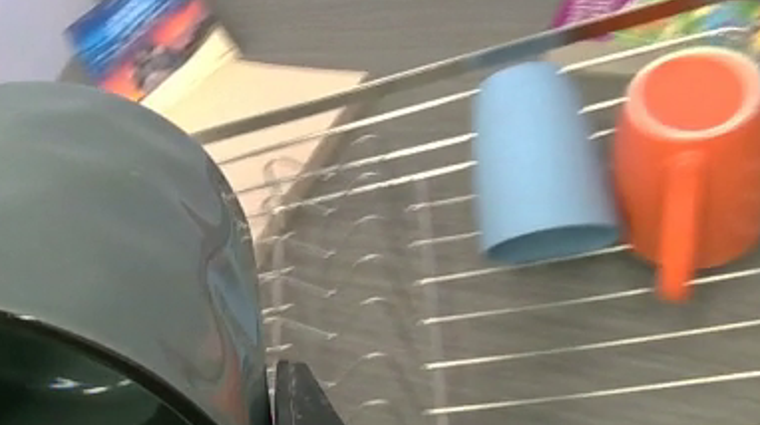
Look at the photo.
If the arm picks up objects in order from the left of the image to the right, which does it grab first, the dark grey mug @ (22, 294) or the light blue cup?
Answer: the dark grey mug
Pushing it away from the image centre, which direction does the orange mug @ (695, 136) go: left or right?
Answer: right
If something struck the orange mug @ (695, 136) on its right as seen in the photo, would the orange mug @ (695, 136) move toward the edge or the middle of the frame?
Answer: the middle
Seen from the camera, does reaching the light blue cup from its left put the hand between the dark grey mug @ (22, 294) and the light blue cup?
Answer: yes
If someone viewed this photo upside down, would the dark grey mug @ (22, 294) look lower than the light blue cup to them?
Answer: no
